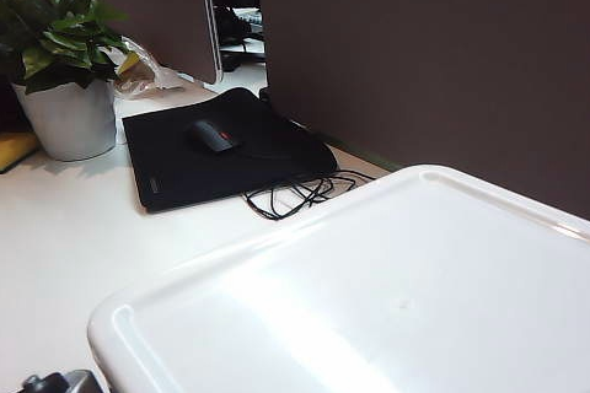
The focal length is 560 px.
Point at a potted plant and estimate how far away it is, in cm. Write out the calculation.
Location: (48, 42)
Endpoints: (16, 89), (102, 3)
Apparent size = √((102 - 16)² + (89 - 3)²) = 122 px
True size ≈ 18.4 cm
Distance from the camera = focal length · true size / apparent size = 560 · 18.4 / 122 = 84.5 cm
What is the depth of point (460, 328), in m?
0.166
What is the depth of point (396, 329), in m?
0.167
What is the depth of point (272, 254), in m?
0.202
